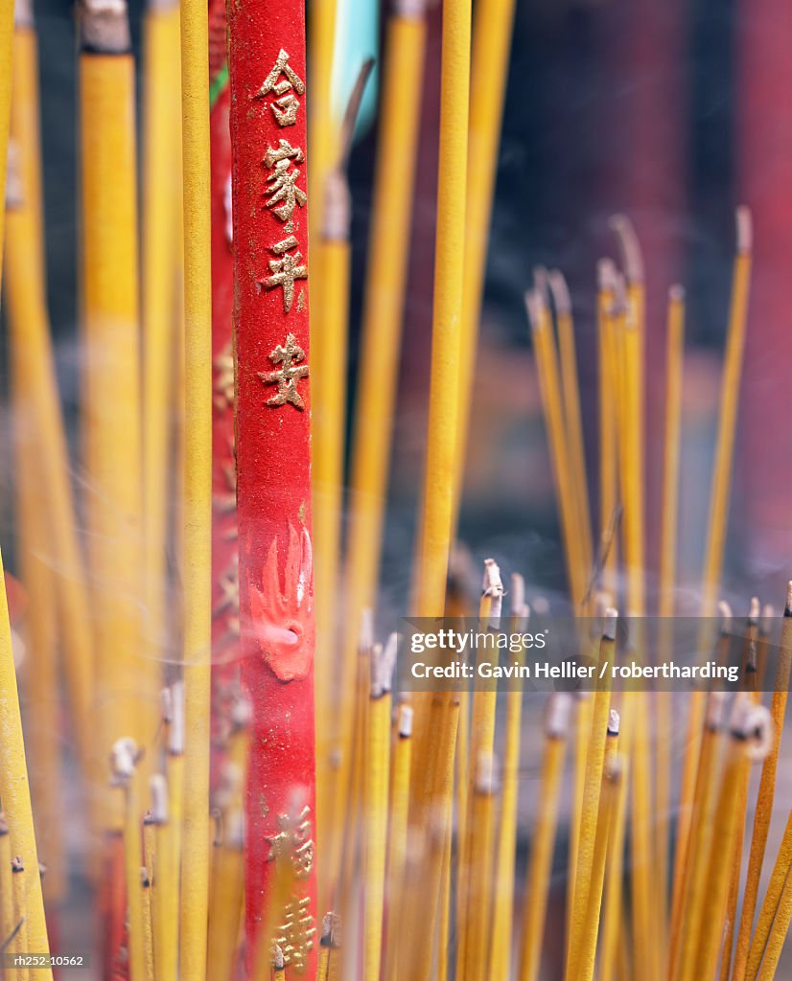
Compute the depth of the yellow incense stick at [716, 491] in camera coordinates. [cm]
=> 38.2 cm
the gold chinese character at [282, 89] or the charred incense tip at [337, 207] nearer to camera
=> the gold chinese character
From the camera, how far is the thin wooden stick at [593, 790]? [cm]
=> 30.4 cm
Determine whether pixel [733, 496] is positioned at a distance of less than 27 cm from the camera. (yes/no)
=> no
At what distance from the camera does pixel [157, 618] appear? [cm]
=> 34.4 cm
